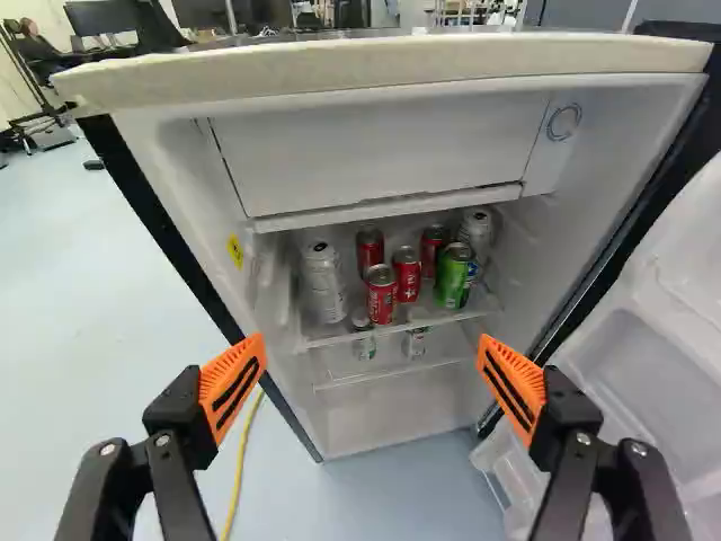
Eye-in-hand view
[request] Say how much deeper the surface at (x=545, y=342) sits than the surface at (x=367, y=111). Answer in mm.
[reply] Roughly 197 millimetres.
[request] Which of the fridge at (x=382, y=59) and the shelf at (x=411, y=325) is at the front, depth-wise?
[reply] Looks like the fridge.
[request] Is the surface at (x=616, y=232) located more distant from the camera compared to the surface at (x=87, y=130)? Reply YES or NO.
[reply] YES
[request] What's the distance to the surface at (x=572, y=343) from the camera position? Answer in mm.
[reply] The surface at (x=572, y=343) sits about 304 millimetres away.
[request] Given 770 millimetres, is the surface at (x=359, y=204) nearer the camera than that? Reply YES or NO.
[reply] YES
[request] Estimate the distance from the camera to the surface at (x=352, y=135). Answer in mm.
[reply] It's 254 millimetres away.
